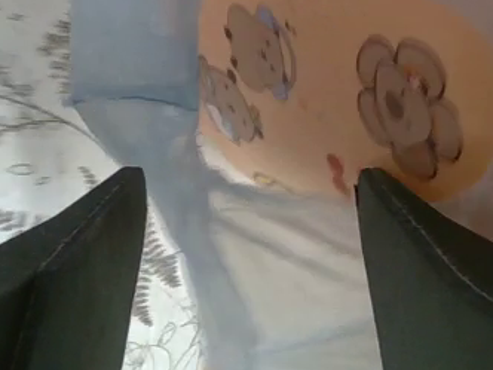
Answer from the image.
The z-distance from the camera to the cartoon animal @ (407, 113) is 14 centimetres.
